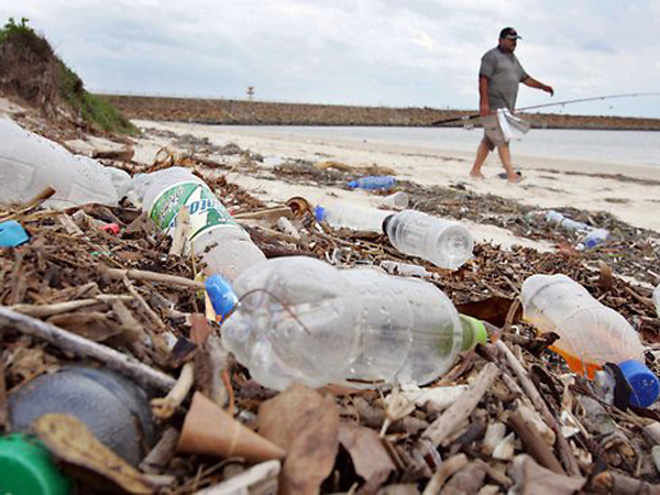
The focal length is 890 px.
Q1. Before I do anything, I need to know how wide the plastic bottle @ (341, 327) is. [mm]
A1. About 81 millimetres

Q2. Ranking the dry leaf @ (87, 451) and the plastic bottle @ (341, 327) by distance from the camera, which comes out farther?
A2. The plastic bottle

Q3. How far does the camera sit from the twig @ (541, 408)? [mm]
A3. About 634 millimetres

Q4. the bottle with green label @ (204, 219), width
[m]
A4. About 0.059 metres

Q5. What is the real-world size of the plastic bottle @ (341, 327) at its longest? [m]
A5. About 0.184 metres

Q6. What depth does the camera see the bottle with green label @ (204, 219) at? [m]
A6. About 0.879 metres

